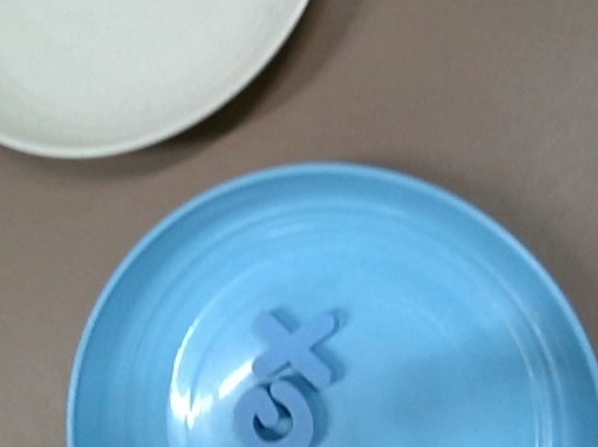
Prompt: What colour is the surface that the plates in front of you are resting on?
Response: Brown

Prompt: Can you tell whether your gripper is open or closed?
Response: No, my gripper isn't visible in this view, so I can't tell whether it is open or closed.

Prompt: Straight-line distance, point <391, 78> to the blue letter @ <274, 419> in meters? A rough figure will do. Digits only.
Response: 0.14

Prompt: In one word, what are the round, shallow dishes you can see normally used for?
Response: Eating

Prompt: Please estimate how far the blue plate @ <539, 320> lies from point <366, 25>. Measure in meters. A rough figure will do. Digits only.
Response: 0.13

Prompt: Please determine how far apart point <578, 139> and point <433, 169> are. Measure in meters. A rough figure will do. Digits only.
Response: 0.05

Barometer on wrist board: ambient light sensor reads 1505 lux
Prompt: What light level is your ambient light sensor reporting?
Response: 1505 lux

